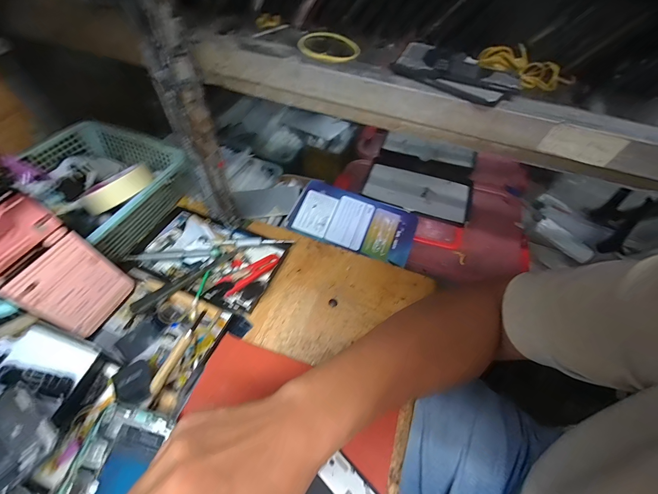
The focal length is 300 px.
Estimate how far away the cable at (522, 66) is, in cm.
23.8
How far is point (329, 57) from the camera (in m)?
0.26
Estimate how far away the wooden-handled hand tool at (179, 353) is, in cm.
29.4
